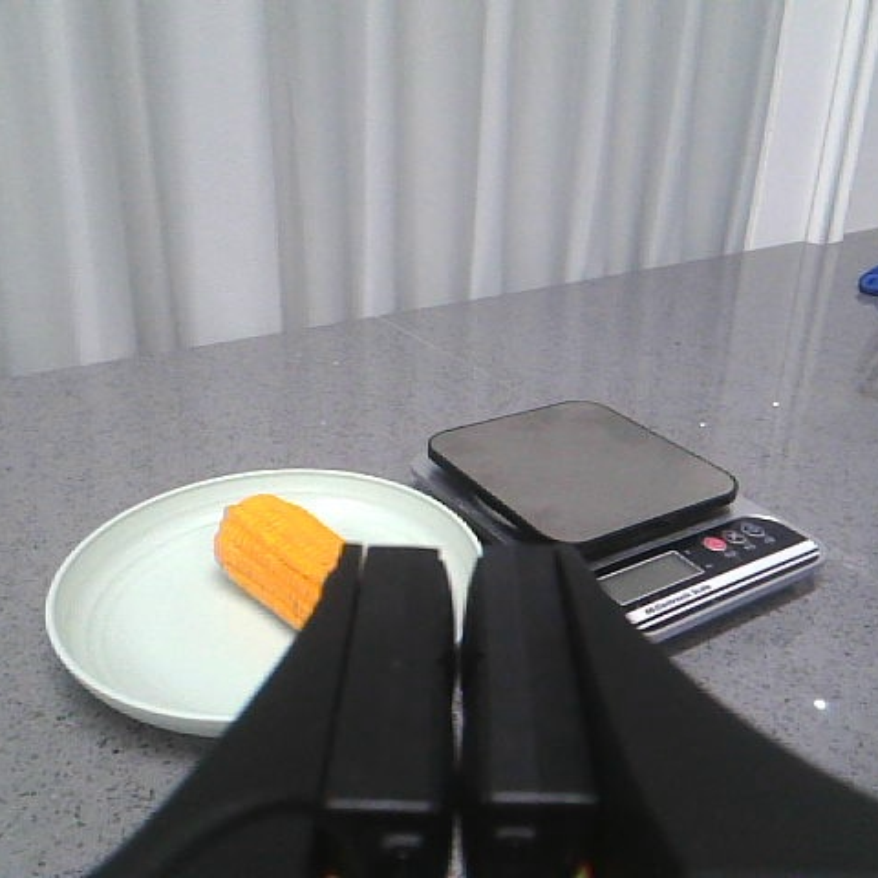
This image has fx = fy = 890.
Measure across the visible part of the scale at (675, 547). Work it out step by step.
True size ≈ 19.9 cm
Edges: (468, 424), (762, 599)
Size in pixels = √((762 − 468)² + (599 − 424)²) = 342 px
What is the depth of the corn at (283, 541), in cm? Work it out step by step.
True size ≈ 4.5 cm
Edges: (247, 589), (306, 513)
Size in pixels = √((306 − 247)² + (589 − 513)²) = 96 px
Depth = focal length × true size ÷ size in pixels = 890 × 4.5 ÷ 96 = 41.7 cm
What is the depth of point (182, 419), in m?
0.645
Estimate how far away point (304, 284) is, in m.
0.848
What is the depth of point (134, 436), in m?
0.617
